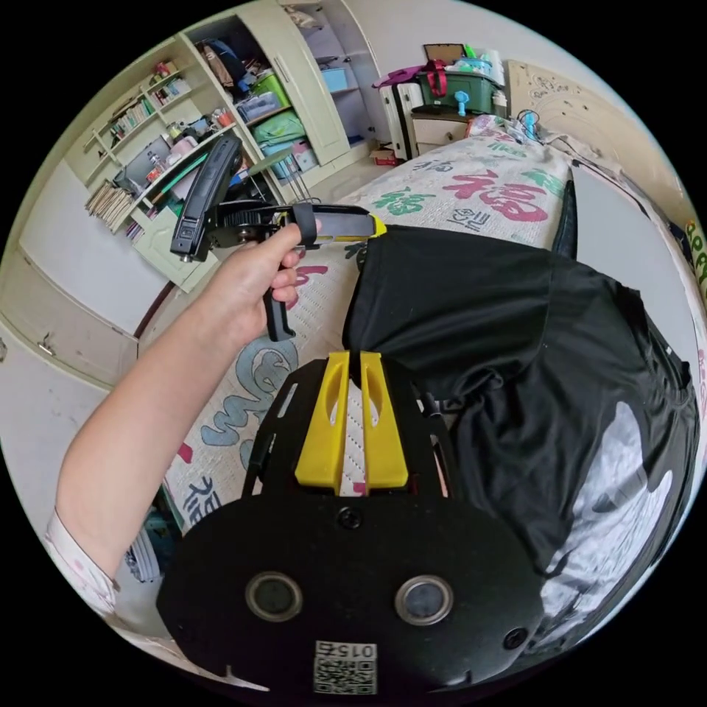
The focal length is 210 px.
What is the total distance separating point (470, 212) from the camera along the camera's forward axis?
9.55 inches

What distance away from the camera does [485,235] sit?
215 millimetres

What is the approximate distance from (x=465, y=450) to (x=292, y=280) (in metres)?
0.207

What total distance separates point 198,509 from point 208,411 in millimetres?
128

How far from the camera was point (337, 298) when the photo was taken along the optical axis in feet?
0.780

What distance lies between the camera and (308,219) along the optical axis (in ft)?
0.501

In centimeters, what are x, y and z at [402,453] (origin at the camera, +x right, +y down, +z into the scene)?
(1.7, 3.2, 6.6)

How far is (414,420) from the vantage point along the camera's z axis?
3.07 inches

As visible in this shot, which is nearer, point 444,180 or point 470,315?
point 470,315

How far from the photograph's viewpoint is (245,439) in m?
0.195

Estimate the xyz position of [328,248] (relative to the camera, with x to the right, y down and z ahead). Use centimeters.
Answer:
(-3.7, -16.6, 28.7)

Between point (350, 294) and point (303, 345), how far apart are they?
80 mm

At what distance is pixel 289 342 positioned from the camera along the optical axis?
23.0 centimetres

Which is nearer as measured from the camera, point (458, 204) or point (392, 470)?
point (392, 470)

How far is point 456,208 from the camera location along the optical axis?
0.836 ft

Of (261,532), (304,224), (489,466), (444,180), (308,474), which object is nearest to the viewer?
(261,532)

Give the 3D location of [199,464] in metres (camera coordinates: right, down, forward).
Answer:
(-0.192, 0.131, 0.197)

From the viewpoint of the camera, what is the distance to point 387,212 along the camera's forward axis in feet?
0.959

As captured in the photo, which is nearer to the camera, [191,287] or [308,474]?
[308,474]

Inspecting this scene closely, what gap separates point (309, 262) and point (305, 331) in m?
0.124

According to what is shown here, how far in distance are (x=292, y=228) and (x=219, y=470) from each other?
257 mm

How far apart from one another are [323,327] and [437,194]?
321mm

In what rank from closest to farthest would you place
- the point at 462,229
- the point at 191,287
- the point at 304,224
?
the point at 304,224
the point at 462,229
the point at 191,287
